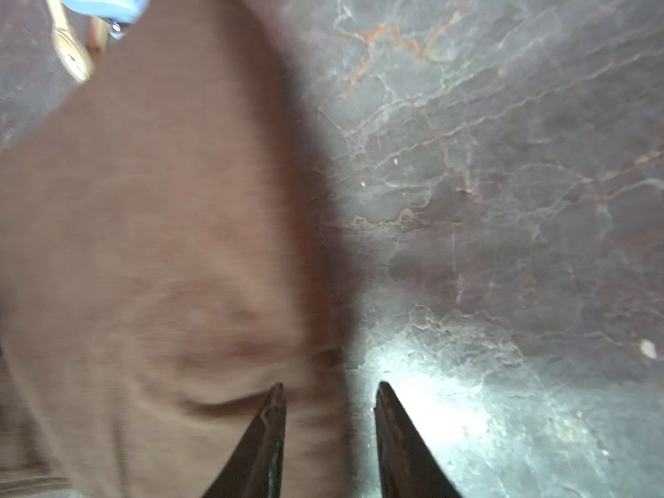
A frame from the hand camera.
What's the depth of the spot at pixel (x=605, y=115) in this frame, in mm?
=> Roughly 104 mm
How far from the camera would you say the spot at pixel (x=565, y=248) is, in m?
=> Roughly 0.110 m
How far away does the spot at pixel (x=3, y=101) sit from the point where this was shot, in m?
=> Roughly 0.273 m
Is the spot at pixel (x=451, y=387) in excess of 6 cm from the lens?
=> Yep
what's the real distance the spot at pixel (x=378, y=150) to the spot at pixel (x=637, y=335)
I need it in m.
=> Roughly 0.119 m
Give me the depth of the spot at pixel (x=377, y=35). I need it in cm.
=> Roughly 13.3 cm
